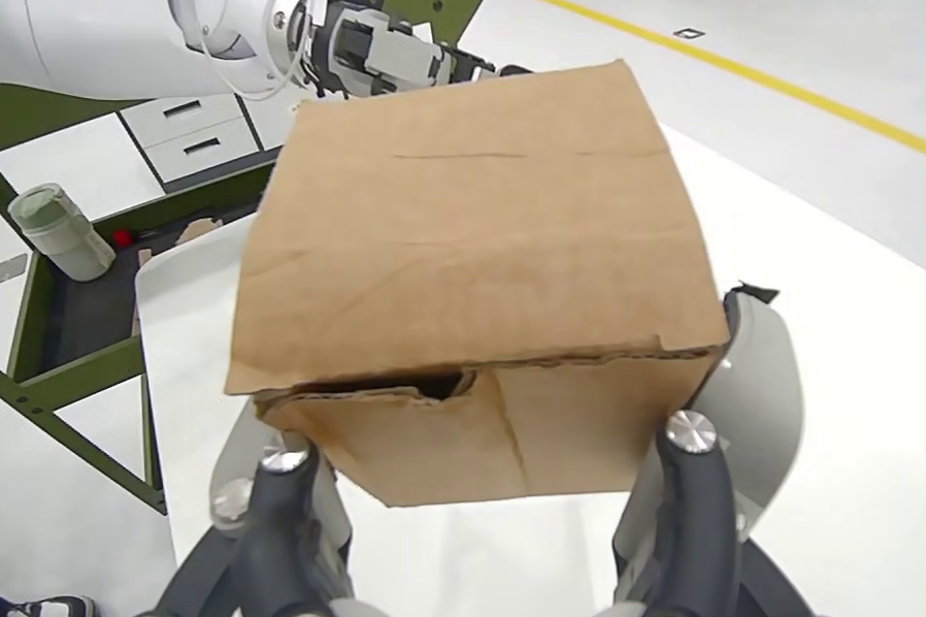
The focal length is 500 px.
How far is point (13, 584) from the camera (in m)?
0.894
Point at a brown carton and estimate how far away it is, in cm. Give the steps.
Position in the image: (477, 299)
Opposite edges: (234, 326), (709, 265)
Apparent span = sqrt((709 - 234)^2 + (326 - 265)^2) = 479 px
True span: about 8.2 cm
Depth = focal length * true span / apparent span = 500 * 8.2 / 479 = 8.6 cm
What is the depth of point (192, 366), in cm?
42.3
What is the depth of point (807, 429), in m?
0.325
